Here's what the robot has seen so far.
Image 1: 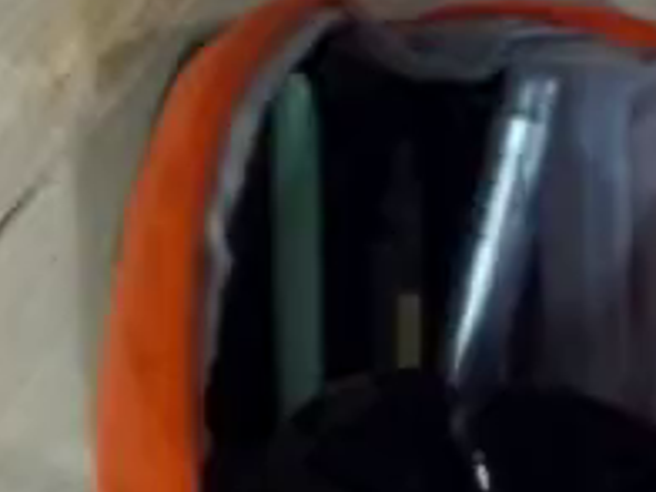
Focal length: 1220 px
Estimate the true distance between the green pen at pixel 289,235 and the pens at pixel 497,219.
~1.7 in.
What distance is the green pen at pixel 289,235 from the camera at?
~10.0 in.
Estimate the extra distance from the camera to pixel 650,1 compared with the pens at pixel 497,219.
~1.7 in.
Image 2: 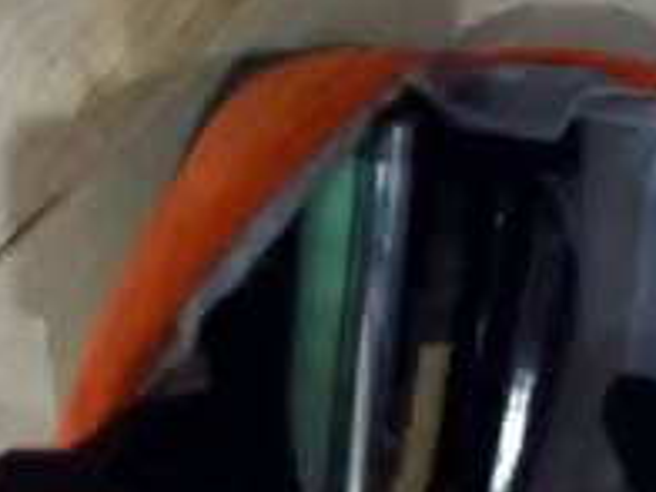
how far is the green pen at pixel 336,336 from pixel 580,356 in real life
~2.1 in.
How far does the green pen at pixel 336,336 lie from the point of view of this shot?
~9.8 in.
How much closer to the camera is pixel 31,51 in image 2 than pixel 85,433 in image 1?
1.6 in.
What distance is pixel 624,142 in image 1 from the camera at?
~9.9 in.
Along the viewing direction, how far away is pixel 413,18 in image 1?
~10.7 in.
